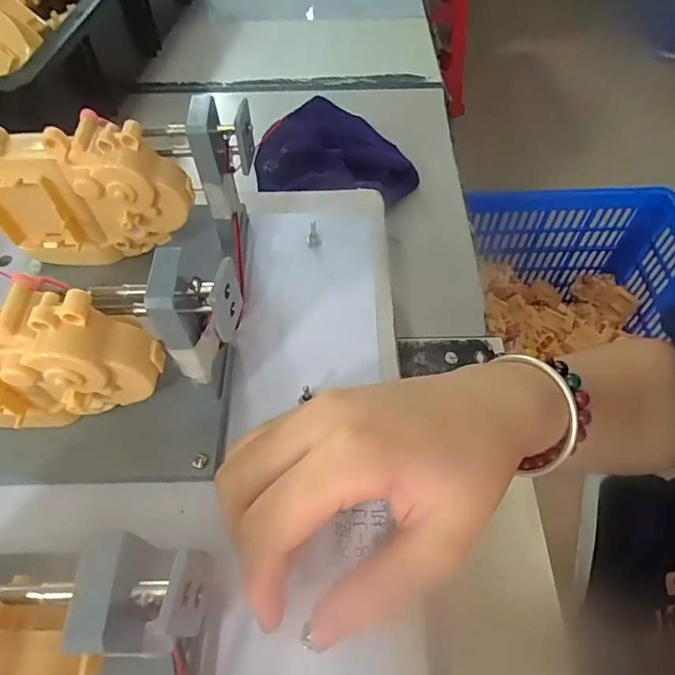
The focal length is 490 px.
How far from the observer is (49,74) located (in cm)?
42.4

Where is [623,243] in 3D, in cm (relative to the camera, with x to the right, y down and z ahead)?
(60.7, -19.9, 105.0)

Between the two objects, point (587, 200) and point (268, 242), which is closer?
point (268, 242)

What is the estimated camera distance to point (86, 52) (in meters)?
0.423

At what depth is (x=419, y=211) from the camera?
0.402 meters

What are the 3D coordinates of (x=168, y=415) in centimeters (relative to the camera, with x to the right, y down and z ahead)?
(-7.6, 3.5, 22.1)

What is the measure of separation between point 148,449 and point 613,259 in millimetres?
1134

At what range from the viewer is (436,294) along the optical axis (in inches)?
14.29

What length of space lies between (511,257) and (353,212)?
87.5 cm

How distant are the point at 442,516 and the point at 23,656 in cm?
12.5

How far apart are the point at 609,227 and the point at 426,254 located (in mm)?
832

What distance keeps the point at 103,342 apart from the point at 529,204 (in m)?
0.970

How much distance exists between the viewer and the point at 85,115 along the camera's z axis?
0.223 m

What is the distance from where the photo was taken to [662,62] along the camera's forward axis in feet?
6.418

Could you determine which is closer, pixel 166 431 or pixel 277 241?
pixel 166 431

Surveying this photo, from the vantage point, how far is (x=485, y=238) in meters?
1.049

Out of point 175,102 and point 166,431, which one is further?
point 175,102

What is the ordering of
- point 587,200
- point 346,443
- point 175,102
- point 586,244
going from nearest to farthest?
1. point 346,443
2. point 175,102
3. point 587,200
4. point 586,244

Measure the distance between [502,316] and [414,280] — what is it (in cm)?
69.7

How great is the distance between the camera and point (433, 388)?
0.192m

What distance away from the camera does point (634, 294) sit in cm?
105.3

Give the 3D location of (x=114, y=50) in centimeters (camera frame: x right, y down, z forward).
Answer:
(-22.3, -28.8, 50.0)

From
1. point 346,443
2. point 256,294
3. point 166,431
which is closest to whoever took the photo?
point 346,443
